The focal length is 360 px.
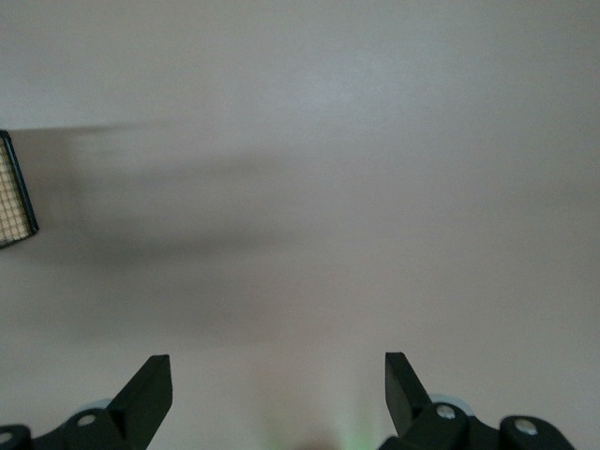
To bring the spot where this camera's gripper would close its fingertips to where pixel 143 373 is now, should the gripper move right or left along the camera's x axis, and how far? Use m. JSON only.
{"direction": "left", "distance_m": 0.046}

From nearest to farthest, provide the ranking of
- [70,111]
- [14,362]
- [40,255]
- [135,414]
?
[135,414]
[70,111]
[40,255]
[14,362]

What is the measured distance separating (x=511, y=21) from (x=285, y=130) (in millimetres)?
355

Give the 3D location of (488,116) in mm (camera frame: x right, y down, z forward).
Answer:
(281, -166, 543)

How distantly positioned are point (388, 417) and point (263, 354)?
0.904 ft

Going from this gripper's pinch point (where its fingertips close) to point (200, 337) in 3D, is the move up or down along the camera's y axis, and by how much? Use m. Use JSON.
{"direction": "down", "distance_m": 0.134}

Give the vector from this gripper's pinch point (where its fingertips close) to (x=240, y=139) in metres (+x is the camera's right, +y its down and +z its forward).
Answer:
(-0.081, -0.190, 0.376)

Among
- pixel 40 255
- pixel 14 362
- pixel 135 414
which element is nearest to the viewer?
pixel 135 414

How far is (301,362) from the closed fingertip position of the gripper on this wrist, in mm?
519

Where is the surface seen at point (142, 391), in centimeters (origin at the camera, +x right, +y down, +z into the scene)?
(-5.5, 5.6, 12.3)

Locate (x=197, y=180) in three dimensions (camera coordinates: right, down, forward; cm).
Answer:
(-16.0, -7.0, 55.4)

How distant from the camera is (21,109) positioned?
0.516m

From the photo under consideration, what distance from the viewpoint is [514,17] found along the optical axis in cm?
50.7

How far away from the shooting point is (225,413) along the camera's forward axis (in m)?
0.674

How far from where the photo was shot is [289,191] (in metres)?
0.564

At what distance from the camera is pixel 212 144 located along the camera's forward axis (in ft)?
1.773

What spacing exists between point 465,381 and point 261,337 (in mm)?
391

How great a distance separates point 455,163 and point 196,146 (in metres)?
0.396

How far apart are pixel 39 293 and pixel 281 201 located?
1.414ft

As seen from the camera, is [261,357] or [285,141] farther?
[261,357]

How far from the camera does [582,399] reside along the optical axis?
69.3 centimetres

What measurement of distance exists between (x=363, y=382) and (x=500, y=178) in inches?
16.79

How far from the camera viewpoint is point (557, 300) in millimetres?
632

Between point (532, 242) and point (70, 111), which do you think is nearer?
point (70, 111)

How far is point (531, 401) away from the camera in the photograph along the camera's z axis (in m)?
0.691

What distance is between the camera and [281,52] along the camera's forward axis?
1.671 feet
